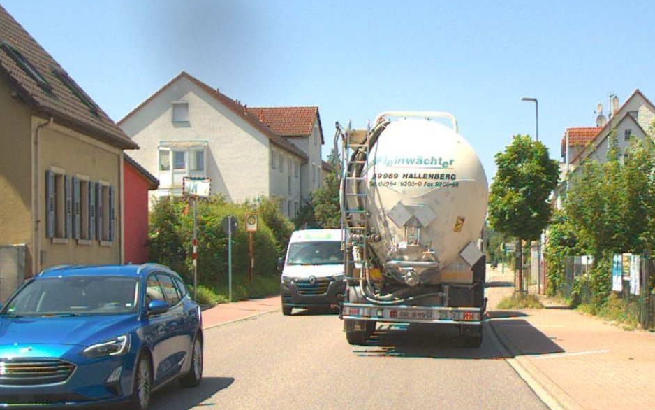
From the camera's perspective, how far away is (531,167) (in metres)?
34.4

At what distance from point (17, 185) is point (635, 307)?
14.6 meters

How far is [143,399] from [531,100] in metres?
40.1

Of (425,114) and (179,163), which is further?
(179,163)

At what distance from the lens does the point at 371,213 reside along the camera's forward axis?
1824 centimetres

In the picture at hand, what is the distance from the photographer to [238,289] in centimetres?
4053

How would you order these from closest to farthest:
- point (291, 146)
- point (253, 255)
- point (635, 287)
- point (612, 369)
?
point (612, 369)
point (635, 287)
point (253, 255)
point (291, 146)

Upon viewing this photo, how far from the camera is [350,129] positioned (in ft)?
60.8

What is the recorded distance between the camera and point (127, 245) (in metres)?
37.0

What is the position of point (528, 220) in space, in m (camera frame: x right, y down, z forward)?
(6.17, 0.43, 34.40)

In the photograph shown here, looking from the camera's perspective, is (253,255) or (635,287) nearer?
(635,287)

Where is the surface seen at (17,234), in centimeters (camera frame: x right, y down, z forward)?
(-716, 67, 2674)

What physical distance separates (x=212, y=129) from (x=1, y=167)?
44206 mm

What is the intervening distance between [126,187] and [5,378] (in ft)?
86.7

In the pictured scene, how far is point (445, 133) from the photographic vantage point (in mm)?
18326

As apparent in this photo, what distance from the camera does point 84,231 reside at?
31.6m

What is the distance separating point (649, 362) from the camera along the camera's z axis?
16.4 m

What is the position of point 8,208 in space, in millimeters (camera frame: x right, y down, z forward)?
(-7357, 79, 26757)

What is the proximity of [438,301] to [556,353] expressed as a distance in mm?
2156

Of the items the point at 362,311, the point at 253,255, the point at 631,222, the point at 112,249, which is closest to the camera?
the point at 362,311

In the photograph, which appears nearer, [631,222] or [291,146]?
[631,222]

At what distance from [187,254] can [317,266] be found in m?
6.37

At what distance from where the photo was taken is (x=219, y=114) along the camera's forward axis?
70.8 meters
